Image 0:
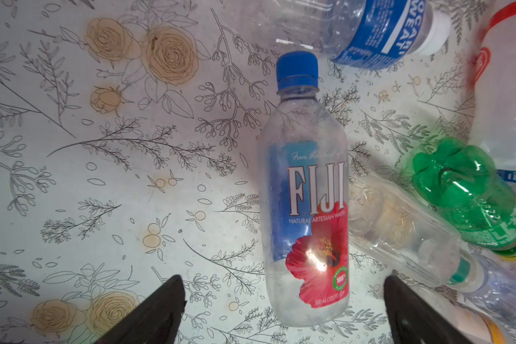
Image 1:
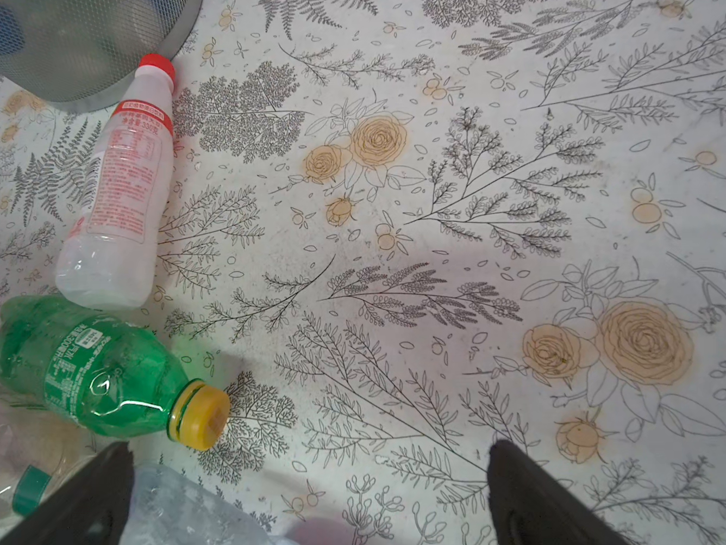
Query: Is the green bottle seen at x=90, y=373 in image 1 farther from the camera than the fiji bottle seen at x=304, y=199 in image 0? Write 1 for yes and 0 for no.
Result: 1
